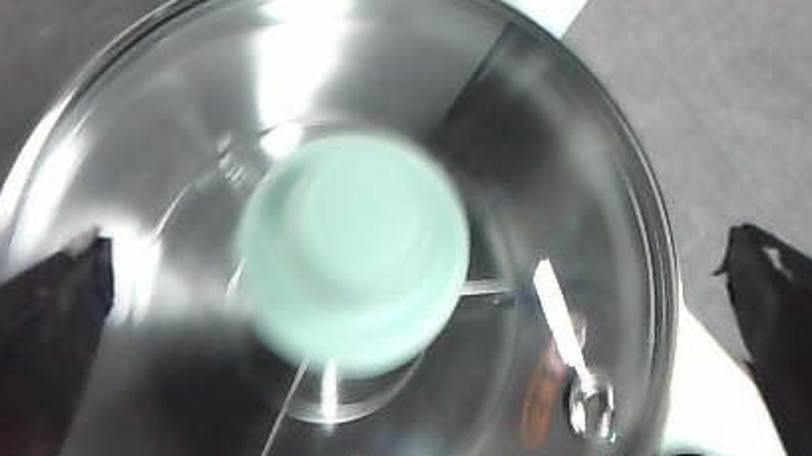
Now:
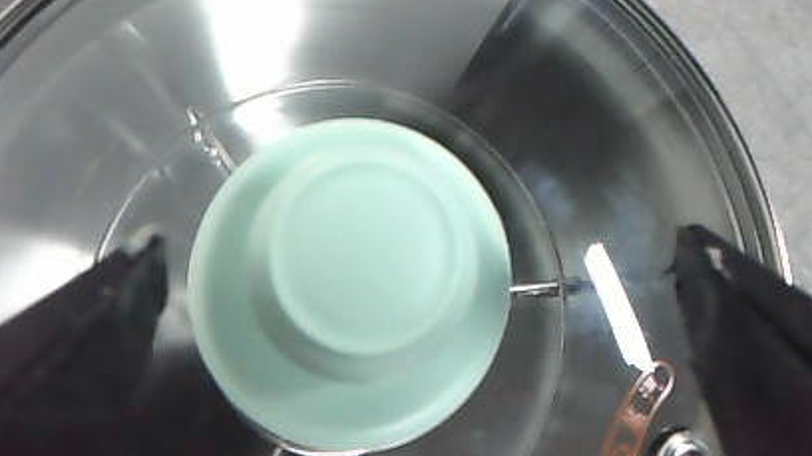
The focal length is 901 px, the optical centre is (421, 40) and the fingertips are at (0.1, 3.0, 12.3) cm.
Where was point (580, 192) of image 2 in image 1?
[533, 210]
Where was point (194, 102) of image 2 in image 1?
[230, 129]
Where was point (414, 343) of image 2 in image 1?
[399, 287]
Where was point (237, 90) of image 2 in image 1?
[265, 121]
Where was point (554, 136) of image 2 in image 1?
[515, 168]
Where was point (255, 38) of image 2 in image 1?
[283, 80]
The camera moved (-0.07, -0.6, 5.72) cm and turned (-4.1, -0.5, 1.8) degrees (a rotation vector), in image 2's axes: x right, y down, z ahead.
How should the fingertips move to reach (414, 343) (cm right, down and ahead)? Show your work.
Same point in image 1: (399, 287)
Lens distortion: small
Without the rotation = (399, 287) rotated by (4.1, 0.5, -1.8) degrees = (414, 219)
Disparity in y = 219 - 343 = -124 px
Pixels from centre = 219 - 40 = 179 px
Depth = (focal length * move down - pixels from centre * move ahead) / disparity = (901 * (-0.6) - 179 * 5.72) / (-124) = (-540.6 - 1023.88) / (-124) = -1564.48 / (-124) = 12.6 cm
Right of the camera = (x - centre x) * depth / focal length = (414 - 421) * 12.6 / 901 = -0.1 cm
Down from the camera = (y - centre y) * depth / focal length = (343 - 40) * 12.6 / 901 = 4.2 cm
Offset = (right, down, depth) - fingertips = (-0.1, 4.2, 12.6) - (0.1, 3.0, 12.3) = (-0.2, 1.2, 0.3) cm
Between the fingers? maybe
